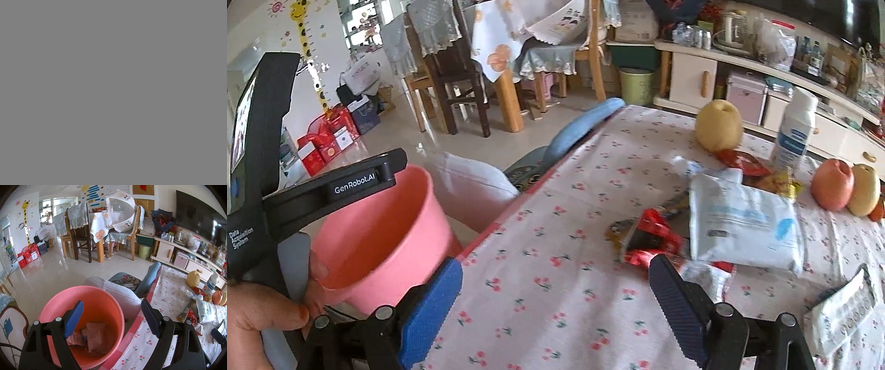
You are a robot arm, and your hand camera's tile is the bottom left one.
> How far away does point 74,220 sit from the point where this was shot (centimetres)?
90.8 cm
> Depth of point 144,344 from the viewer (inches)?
6.0 in
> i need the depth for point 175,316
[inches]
7.8 in
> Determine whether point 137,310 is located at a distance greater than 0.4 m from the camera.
No
